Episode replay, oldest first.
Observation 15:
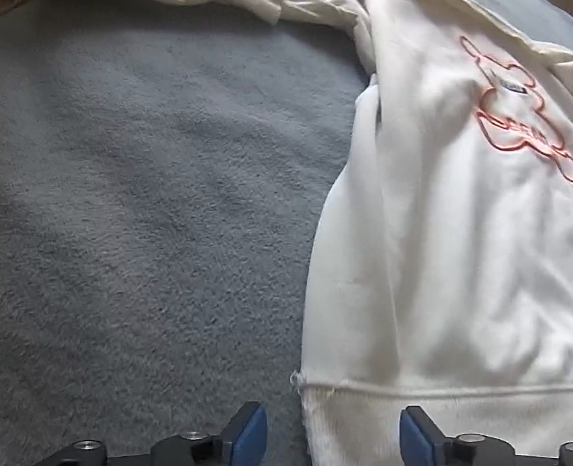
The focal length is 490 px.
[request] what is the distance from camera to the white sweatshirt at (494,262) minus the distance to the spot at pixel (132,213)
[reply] The front-to-back separation from the spot at pixel (132,213) back to the white sweatshirt at (494,262) is 61 millimetres.
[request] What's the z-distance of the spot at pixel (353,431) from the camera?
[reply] From the look of it, the spot at pixel (353,431) is 169 millimetres from the camera.
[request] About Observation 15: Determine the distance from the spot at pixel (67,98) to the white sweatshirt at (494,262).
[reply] Straight-line distance, the spot at pixel (67,98) to the white sweatshirt at (494,262): 251 millimetres.
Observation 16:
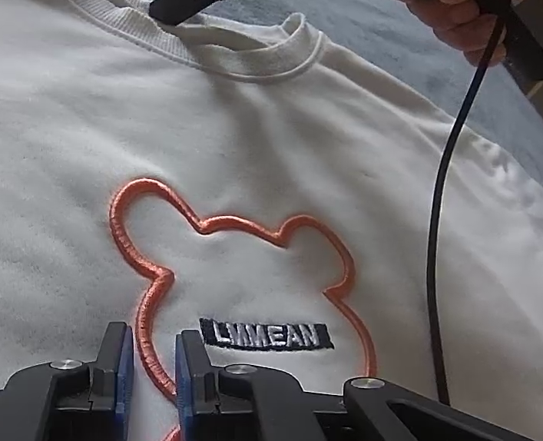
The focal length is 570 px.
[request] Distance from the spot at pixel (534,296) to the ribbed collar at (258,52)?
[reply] Taking depth into account, the ribbed collar at (258,52) and the spot at pixel (534,296) are 219 millimetres apart.
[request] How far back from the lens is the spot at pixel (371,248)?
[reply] In this image, the depth of the spot at pixel (371,248) is roughly 253 millimetres.
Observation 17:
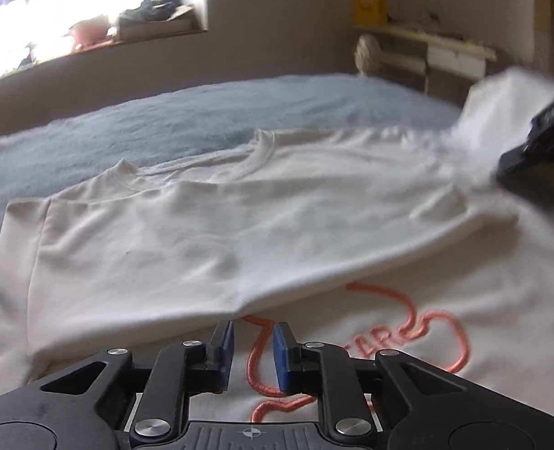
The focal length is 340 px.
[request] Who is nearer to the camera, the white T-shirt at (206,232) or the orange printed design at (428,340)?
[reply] The nearer to the camera, of the white T-shirt at (206,232) and the orange printed design at (428,340), is the orange printed design.
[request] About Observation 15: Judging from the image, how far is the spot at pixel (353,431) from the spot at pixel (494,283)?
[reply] The segment joining the spot at pixel (353,431) and the spot at pixel (494,283) has a length of 132 millimetres.
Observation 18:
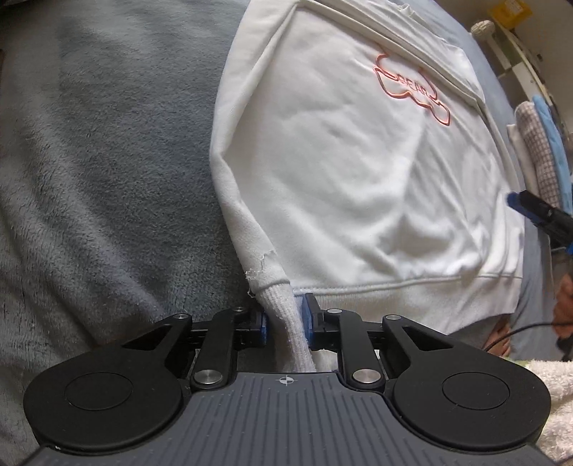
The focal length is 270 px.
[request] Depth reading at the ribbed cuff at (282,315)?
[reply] In this image, the depth of the ribbed cuff at (282,315) is roughly 115 millimetres.
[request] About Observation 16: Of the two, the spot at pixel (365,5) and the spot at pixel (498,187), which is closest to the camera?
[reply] When the spot at pixel (365,5) and the spot at pixel (498,187) are compared by distance to the camera, the closer is the spot at pixel (498,187).
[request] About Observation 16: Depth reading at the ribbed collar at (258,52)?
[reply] From where the picture was taken, the ribbed collar at (258,52) is about 316 millimetres away.
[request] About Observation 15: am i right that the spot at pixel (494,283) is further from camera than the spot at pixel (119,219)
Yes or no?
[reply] yes
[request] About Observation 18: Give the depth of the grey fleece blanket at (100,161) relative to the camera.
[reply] Measured from the camera, the grey fleece blanket at (100,161) is 125 millimetres away.
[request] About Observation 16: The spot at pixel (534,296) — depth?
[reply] The z-distance from the camera to the spot at pixel (534,296) is 325 millimetres.
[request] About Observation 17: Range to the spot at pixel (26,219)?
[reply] The camera depth at the spot at pixel (26,219) is 267 millimetres.
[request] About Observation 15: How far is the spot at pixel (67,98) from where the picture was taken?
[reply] The camera depth at the spot at pixel (67,98) is 223 millimetres.
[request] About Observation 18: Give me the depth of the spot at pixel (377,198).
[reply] The spot at pixel (377,198) sits 196 millimetres from the camera.
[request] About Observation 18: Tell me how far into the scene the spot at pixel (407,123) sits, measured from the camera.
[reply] The camera sees the spot at pixel (407,123) at a depth of 237 millimetres.
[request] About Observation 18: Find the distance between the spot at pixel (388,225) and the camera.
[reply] The camera is separated from the spot at pixel (388,225) by 192 millimetres.
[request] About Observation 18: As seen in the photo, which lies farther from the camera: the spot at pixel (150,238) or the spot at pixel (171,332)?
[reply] Of the spot at pixel (150,238) and the spot at pixel (171,332), the camera is farther from the spot at pixel (150,238).
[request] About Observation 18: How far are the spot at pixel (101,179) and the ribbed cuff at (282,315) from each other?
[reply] The vector from the spot at pixel (101,179) to the ribbed cuff at (282,315) has a length of 126 millimetres.
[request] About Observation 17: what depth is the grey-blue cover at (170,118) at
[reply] The distance from the camera to the grey-blue cover at (170,118) is 524 millimetres.
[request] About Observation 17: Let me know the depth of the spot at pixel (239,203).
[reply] From where the picture was taken, the spot at pixel (239,203) is about 293 millimetres away.
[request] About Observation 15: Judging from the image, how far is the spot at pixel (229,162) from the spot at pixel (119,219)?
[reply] Measured point to point, the spot at pixel (229,162) and the spot at pixel (119,219) are 63 millimetres apart.
